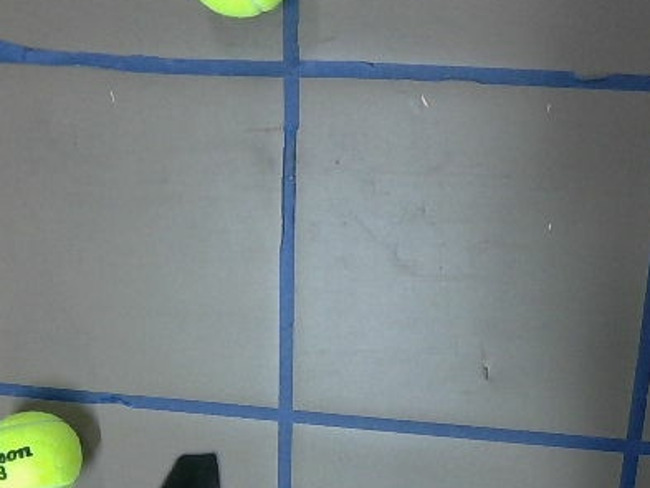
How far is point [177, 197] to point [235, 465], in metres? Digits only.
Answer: 0.197
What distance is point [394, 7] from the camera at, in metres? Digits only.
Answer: 0.476
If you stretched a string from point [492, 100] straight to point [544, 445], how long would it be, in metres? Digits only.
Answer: 0.235
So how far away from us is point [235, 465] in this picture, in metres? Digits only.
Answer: 0.562
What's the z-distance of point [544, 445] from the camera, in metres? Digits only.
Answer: 0.513
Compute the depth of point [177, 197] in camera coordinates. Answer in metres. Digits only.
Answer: 0.528
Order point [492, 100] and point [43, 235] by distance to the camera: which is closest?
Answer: point [492, 100]
